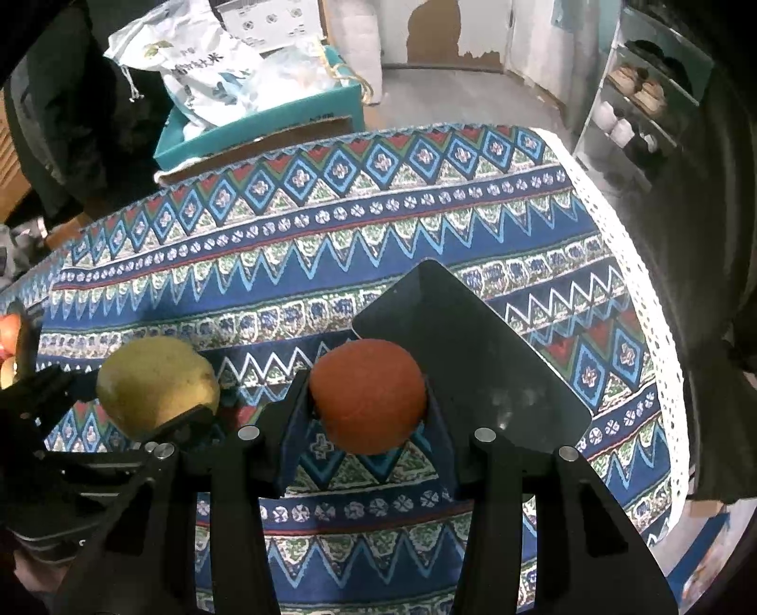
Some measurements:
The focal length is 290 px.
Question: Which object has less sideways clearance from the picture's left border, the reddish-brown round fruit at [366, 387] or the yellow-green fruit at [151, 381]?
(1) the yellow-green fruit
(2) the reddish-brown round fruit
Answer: 1

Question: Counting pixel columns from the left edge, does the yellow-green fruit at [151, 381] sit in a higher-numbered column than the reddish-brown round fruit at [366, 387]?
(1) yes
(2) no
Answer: 2

